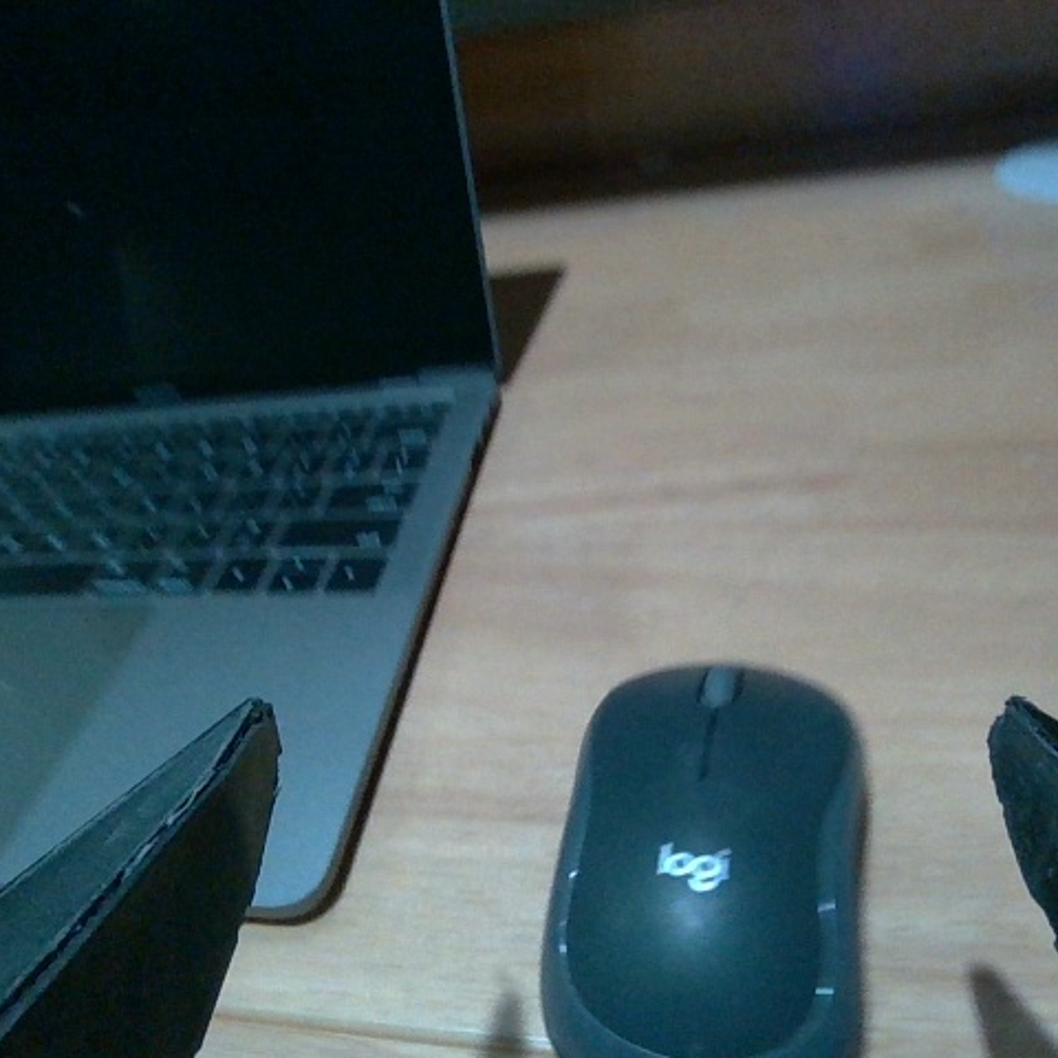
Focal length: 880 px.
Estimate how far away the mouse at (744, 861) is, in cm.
15.8
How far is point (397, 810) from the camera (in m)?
0.208
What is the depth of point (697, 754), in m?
0.167
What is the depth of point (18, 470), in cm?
35.1
